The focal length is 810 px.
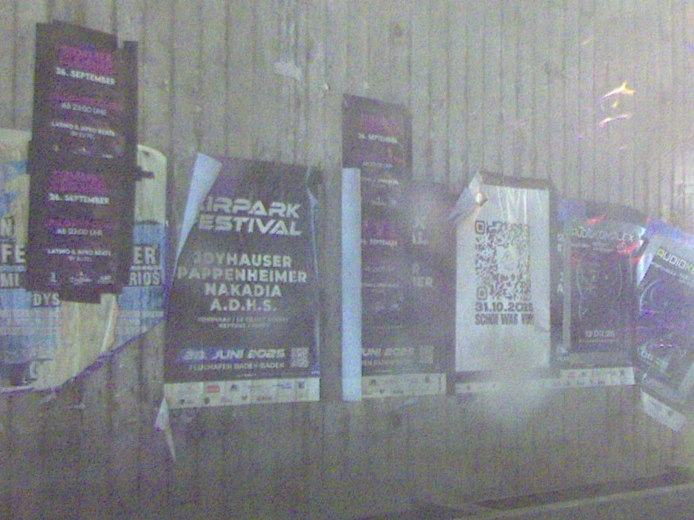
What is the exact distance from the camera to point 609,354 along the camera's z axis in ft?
12.8

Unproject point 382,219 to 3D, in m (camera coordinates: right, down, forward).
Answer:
(0.14, -0.15, 3.17)

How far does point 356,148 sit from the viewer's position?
313 centimetres

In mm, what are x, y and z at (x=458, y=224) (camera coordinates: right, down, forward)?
(469, -138, 3415)

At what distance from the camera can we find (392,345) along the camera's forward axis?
318 centimetres

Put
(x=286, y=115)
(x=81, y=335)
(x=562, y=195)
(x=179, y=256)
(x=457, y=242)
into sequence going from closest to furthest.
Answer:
(x=81, y=335)
(x=179, y=256)
(x=286, y=115)
(x=457, y=242)
(x=562, y=195)

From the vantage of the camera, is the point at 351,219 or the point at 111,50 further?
the point at 351,219

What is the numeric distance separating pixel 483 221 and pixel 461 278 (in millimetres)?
257

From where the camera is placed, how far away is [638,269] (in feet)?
12.8

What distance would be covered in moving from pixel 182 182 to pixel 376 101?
34.5 inches

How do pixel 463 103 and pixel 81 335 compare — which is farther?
pixel 463 103

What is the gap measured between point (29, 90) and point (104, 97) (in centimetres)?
22

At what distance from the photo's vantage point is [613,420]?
3.87 m

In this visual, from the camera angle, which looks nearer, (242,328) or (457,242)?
(242,328)

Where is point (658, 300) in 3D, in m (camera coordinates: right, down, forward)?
(1.50, 0.19, 3.89)

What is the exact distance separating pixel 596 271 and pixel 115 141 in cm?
236

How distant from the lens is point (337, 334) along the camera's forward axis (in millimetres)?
3000

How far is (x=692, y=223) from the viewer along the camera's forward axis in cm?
427

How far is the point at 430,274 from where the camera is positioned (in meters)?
3.29

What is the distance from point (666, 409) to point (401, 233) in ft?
5.47

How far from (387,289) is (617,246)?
1.35m

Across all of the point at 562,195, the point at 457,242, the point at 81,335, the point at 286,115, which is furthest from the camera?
the point at 562,195

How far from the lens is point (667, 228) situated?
12.6ft
